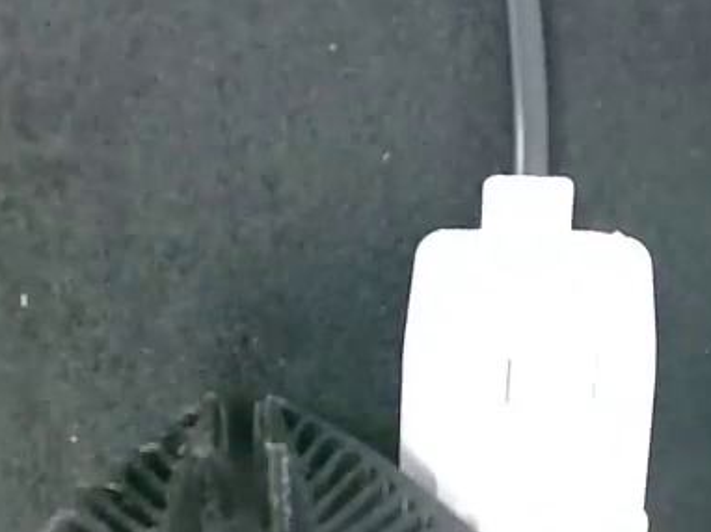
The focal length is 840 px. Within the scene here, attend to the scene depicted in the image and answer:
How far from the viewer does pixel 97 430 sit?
0.392 feet

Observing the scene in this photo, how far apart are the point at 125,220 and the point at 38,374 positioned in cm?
2.5

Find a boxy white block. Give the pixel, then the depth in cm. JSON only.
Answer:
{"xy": [527, 369], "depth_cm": 10.4}

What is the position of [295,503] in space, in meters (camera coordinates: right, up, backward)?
(-0.008, -0.032, -0.111)

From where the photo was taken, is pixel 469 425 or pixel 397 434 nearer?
pixel 469 425

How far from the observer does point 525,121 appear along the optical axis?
0.12 m

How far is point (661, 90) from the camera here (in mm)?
123

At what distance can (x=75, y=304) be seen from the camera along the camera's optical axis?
0.12m

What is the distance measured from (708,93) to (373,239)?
0.05 meters

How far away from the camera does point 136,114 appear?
0.374ft

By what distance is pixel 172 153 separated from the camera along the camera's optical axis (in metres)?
0.12

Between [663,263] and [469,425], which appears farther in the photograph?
[663,263]

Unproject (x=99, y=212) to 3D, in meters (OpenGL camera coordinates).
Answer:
(-0.035, 0.007, -0.115)

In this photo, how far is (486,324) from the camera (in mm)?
105

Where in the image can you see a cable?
(522,28)

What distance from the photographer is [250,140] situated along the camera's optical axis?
4.59 inches

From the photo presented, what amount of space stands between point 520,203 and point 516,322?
0.056 feet
